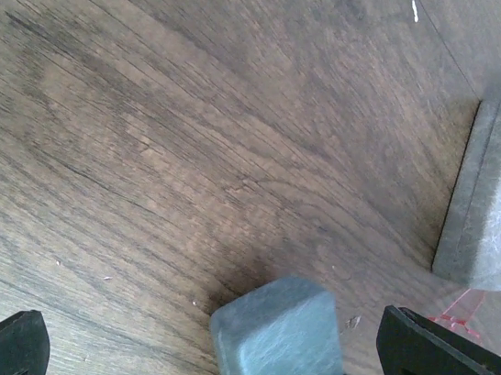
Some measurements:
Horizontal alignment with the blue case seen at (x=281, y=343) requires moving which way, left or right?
Right
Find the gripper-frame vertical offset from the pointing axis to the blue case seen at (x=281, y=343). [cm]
Down 7.5 centimetres
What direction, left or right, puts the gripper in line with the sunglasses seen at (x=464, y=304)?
Right
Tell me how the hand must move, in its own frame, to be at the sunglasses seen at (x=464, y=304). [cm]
Right 25.7 centimetres, then down 17.8 centimetres, then forward 21.1 centimetres
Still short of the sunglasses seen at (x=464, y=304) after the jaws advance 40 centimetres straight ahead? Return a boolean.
False
